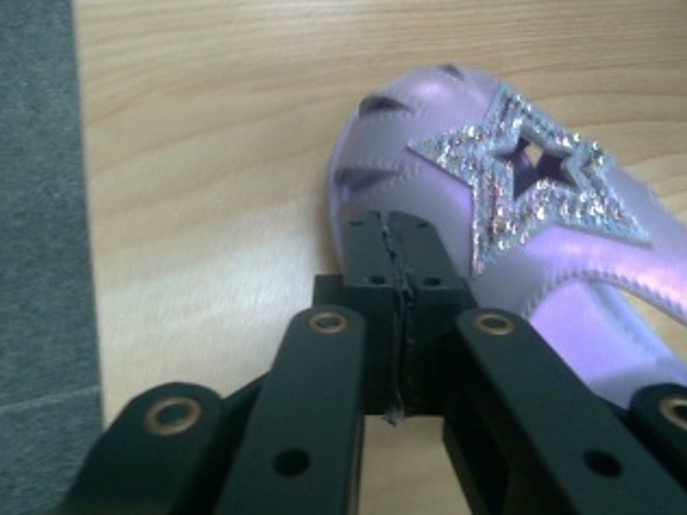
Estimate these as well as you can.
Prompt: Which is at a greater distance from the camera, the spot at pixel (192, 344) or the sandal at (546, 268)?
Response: The spot at pixel (192, 344), by depth.

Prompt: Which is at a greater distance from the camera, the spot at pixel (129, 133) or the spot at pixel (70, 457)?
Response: The spot at pixel (70, 457), by depth.

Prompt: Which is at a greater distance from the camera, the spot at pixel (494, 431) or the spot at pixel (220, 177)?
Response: The spot at pixel (220, 177), by depth.

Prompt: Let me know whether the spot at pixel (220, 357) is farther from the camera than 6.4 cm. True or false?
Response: true

